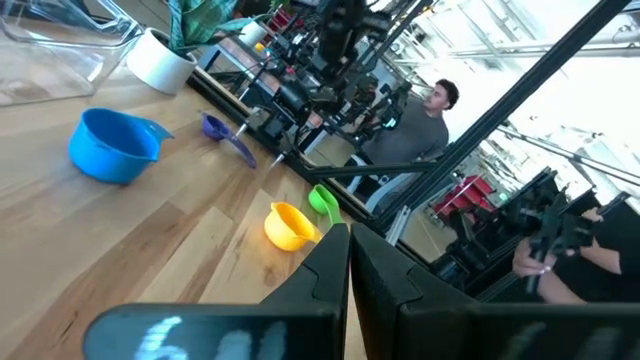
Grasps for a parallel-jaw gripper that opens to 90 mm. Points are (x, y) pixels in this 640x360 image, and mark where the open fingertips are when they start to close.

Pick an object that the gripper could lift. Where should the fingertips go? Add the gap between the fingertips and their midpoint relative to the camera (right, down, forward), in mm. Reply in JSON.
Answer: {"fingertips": [[69, 125], [154, 169]], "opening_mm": 89, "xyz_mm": [-225, -37, 348]}

